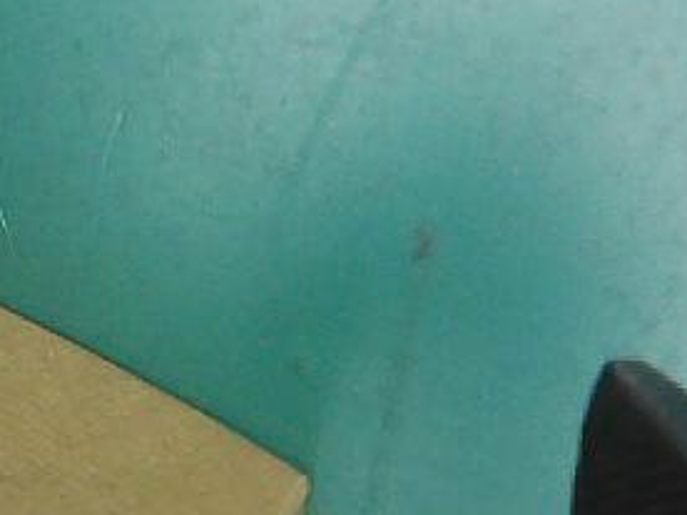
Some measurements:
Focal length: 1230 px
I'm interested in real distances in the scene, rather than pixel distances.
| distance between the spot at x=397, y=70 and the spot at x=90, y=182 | 72mm |
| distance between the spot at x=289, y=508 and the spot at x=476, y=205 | 72mm |
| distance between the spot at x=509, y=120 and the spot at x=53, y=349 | 108mm |
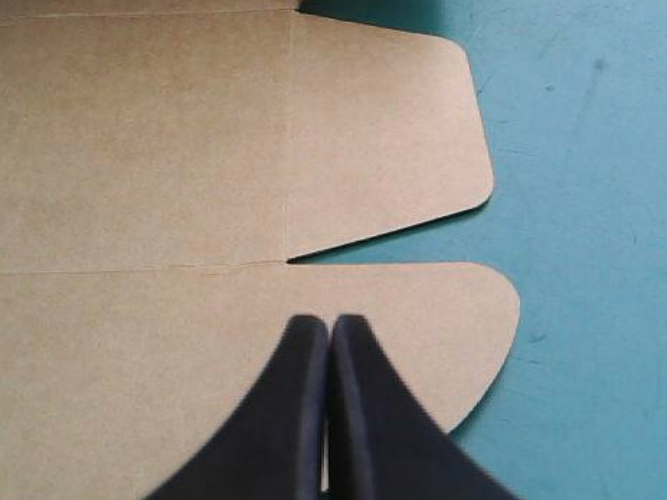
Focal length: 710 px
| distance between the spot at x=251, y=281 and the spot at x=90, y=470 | 93mm |
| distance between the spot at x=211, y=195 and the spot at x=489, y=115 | 152mm |
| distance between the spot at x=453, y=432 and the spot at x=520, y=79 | 208mm |
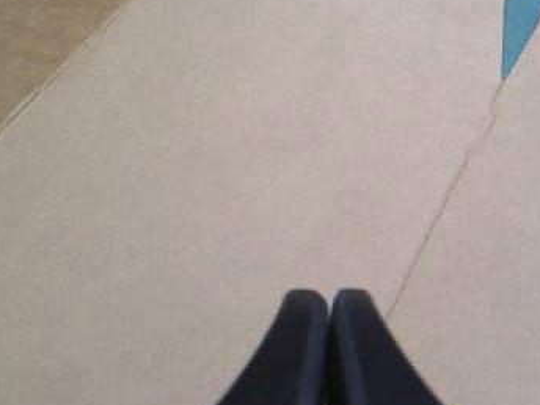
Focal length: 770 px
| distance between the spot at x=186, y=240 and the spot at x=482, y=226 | 128mm |
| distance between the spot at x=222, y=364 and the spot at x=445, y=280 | 97mm |
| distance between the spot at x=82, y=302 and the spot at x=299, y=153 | 114mm |
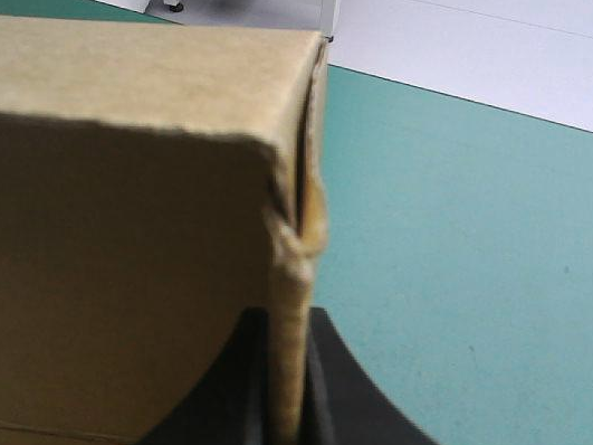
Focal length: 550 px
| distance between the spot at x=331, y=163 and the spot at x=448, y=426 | 184mm |
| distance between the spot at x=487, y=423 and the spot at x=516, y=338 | 54mm |
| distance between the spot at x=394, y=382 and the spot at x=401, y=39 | 1139mm |
